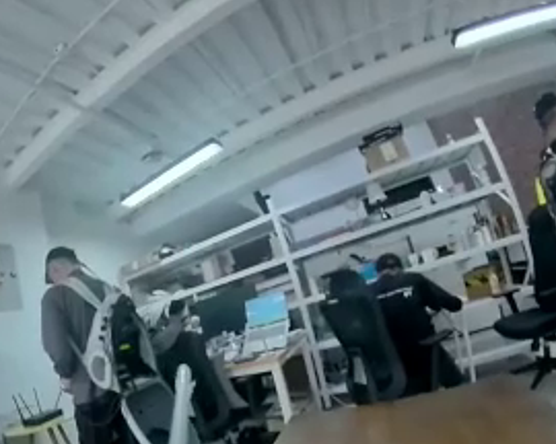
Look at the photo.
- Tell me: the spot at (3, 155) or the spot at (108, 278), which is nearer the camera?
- the spot at (3, 155)
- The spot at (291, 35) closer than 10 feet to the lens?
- yep
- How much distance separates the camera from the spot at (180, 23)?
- approximately 5.7 feet
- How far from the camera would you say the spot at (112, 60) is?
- approximately 6.2 feet
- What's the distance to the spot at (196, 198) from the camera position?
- approximately 12.2 feet
